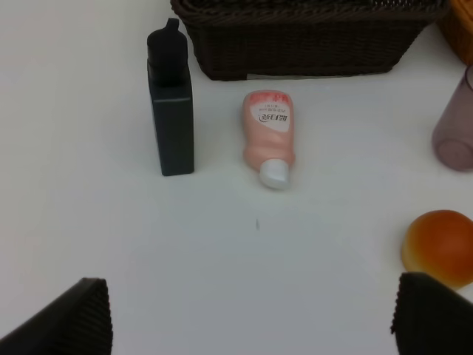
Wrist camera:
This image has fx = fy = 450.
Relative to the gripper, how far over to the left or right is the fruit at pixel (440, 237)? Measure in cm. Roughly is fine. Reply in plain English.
Laterally, the fruit at pixel (440, 237) lies away from the gripper tips by 16 centimeters right.
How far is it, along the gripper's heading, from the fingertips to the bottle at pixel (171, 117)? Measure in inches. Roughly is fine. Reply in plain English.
The bottle at pixel (171, 117) lies ahead of the gripper tips, along the gripper axis, by 11 inches.
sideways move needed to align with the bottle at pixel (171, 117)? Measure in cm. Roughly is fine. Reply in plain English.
The arm's lateral step to align the jaws with the bottle at pixel (171, 117) is 6 centimeters left.
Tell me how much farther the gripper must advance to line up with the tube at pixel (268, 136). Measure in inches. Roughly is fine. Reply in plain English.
Along the gripper's pointing direction, the tube at pixel (268, 136) lies ahead of the fingertips by 13 inches.
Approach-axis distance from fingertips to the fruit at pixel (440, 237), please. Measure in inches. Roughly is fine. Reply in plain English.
The fingertips would draw level with the fruit at pixel (440, 237) after a forward move of 8 inches.
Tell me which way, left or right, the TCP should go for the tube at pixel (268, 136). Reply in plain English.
Horizontally, the tube at pixel (268, 136) is offset from the gripper to the right.
